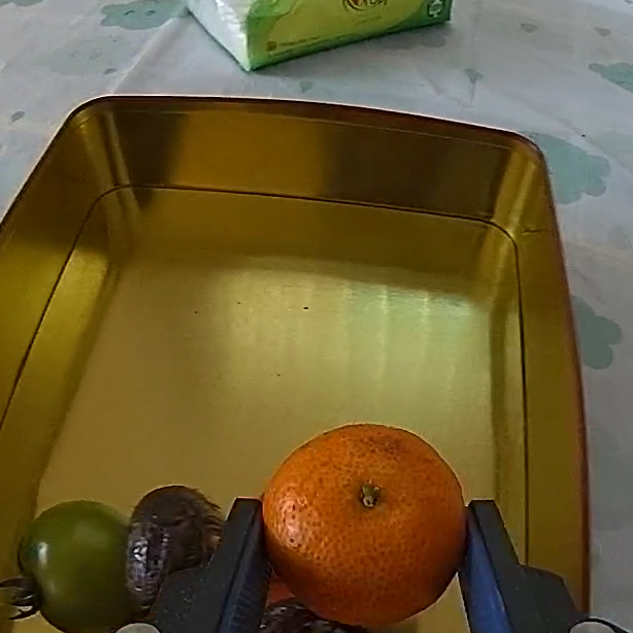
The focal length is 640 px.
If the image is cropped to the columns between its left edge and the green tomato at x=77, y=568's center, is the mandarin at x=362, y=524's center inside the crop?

no

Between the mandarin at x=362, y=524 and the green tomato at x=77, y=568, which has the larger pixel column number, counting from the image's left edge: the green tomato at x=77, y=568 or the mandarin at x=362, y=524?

the mandarin

